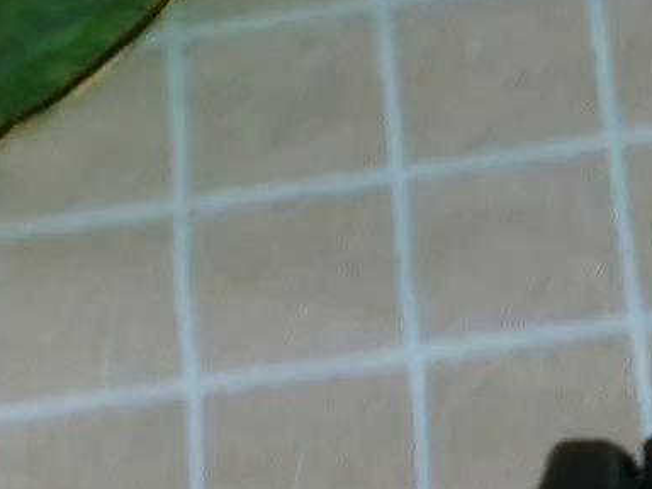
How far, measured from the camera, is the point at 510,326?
0.32 m

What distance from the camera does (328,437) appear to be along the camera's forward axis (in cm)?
33.0

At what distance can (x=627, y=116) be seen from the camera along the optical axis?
0.33 meters

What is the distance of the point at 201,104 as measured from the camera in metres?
0.35

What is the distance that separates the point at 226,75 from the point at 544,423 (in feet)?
0.35

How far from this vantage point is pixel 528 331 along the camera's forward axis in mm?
323

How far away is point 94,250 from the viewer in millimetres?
351

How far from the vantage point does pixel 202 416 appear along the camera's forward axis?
33.8cm

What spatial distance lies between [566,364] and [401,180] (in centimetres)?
5.4

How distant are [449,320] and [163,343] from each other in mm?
62

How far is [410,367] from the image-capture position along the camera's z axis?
32.8cm

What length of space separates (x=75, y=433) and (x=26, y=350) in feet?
0.07

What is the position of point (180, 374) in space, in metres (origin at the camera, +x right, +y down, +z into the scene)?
(-0.030, 0.027, 0.341)

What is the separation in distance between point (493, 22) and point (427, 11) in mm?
15

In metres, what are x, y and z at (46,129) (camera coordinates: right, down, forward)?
(-0.061, -0.026, 0.359)

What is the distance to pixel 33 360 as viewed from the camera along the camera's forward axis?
35.0cm

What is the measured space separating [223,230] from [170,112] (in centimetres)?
3.0

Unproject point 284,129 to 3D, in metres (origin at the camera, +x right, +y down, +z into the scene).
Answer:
(-0.009, -0.025, 0.345)
